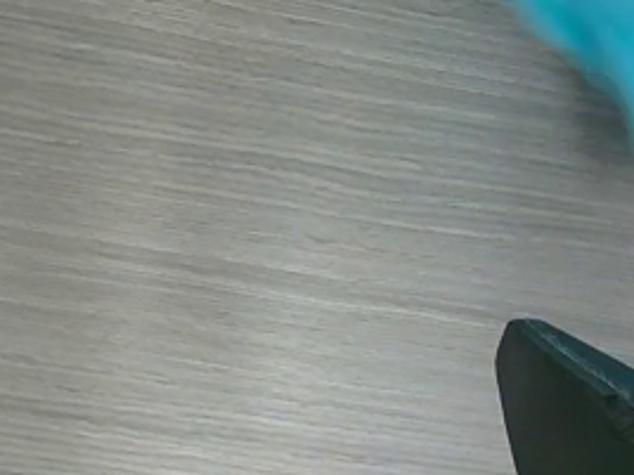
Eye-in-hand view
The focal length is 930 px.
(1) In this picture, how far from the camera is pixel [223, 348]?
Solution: 373 mm.
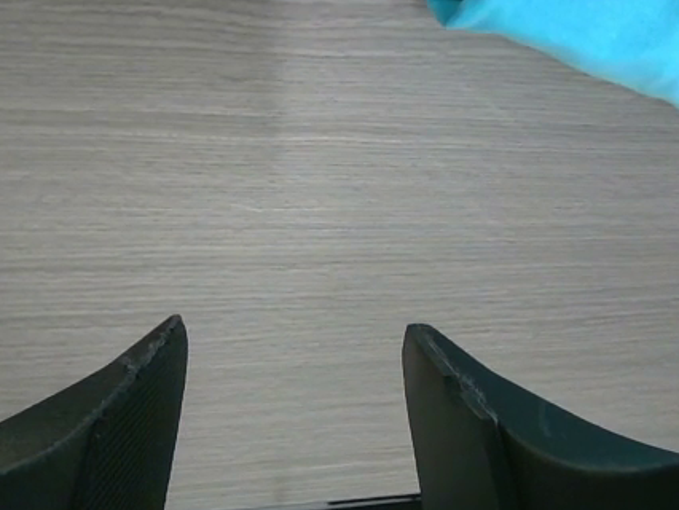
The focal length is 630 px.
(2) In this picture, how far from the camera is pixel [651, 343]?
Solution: 374 mm.
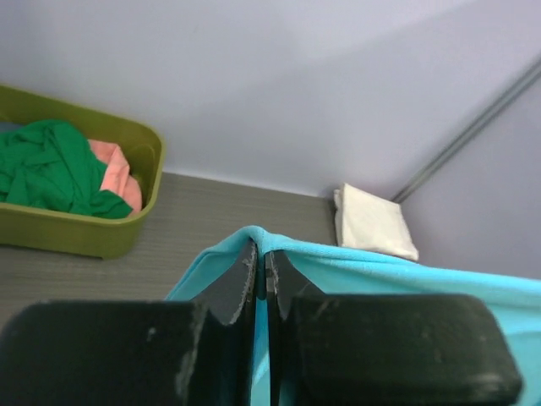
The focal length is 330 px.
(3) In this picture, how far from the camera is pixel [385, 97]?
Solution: 813 mm.
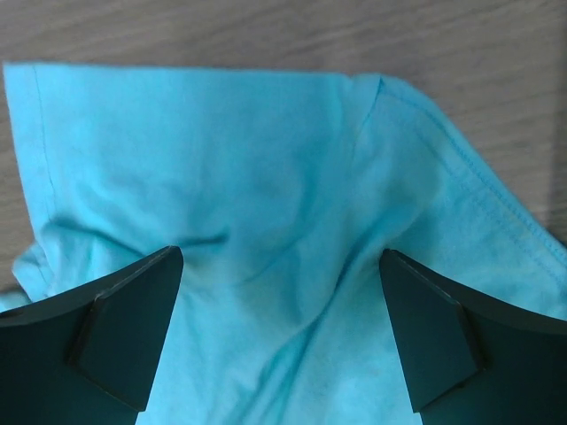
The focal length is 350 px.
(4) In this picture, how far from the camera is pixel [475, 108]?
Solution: 137 mm.
